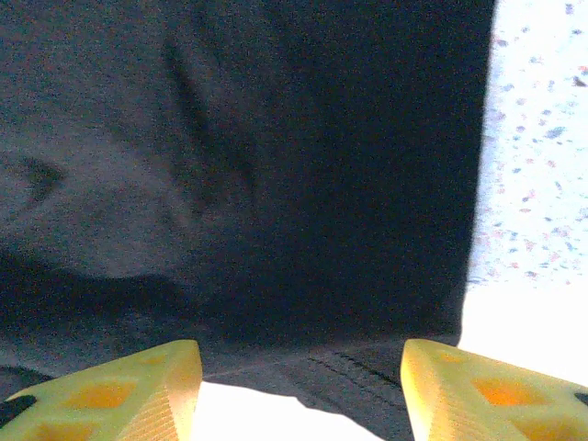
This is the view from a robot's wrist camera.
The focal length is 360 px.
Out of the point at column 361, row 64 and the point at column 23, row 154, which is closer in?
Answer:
The point at column 361, row 64 is in front.
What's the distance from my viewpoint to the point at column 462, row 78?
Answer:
Estimated at 3.7 inches.
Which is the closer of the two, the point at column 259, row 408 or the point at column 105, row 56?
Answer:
I'd say the point at column 105, row 56.
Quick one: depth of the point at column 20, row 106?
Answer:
5.0 inches or so.
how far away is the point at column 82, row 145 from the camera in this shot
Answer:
About 4.9 inches.
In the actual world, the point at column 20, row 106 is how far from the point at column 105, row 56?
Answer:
Around 1.5 inches.
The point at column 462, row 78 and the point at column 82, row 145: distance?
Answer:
4.9 inches or so.
